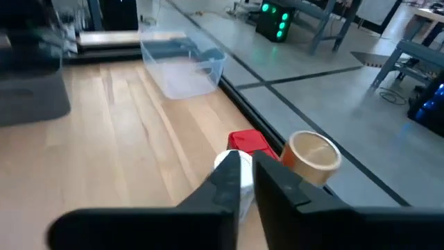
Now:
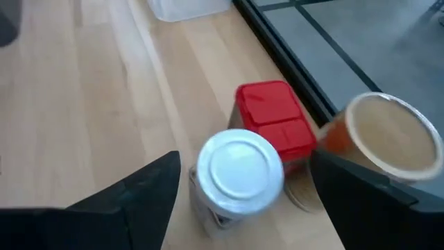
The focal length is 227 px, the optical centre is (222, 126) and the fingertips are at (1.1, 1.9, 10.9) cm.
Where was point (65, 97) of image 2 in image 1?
[105, 150]
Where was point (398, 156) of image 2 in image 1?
[318, 160]
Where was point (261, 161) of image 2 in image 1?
[247, 164]
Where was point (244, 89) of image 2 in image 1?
[233, 134]
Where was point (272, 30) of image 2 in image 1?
[247, 102]
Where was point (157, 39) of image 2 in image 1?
[168, 111]
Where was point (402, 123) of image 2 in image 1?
[319, 145]
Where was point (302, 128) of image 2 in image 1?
[269, 154]
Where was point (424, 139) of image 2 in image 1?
[331, 151]
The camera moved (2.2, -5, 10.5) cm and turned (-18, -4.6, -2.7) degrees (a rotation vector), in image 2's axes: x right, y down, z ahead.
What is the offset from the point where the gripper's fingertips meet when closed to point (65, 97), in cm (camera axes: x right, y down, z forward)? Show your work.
In image 1: (105, 150)
Lens distortion: small
Without the rotation = (105, 150) rotated by (18, 4.6, 2.7) degrees = (126, 73)
Shift in x = 126 - 65 = 61 px
Pixels from centre = 126 - 222 = -96 px
Depth = (focal length × move right - pixels from centre × move ahead) / shift = (227 × 2.2 - (-96) × 10.5) / 61 = (499.4 - (-1008)) / 61 = 1507.4 / 61 = 24.7 cm
Right of the camera ≈ -17.2 cm
Down from the camera ≈ -3.2 cm
From the fingertips = (right, down, depth) - fingertips = (-17.2, -3.2, 24.7) - (1.1, 1.9, 10.9) = (-18.3, -5.1, 13.8) cm
Would closing now pinch that exact spot? no
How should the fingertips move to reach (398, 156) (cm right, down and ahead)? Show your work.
In image 1: (318, 160)
Lens distortion: small
Without the rotation = (318, 160) rotated by (18, 4.6, 2.7) degrees = (340, 93)
Shift in y = 93 - 156 = -63 px
Pixels from centre = 93 - 126 = -33 px
Depth = (focal length × move down - pixels from centre × move ahead) / shift = (227 × (-5) - (-33) × 10.5) / (-63) = (-1135 - (-346.5)) / (-63) = -788.5 / (-63) = 12.5 cm
Right of the camera ≈ 9.9 cm
Down from the camera ≈ 1.7 cm
From the fingertips = (right, down, depth) - fingertips = (9.9, 1.7, 12.5) - (1.1, 1.9, 10.9) = (8.8, -0.2, 1.6) cm
Would closing now pinch that exact spot? no
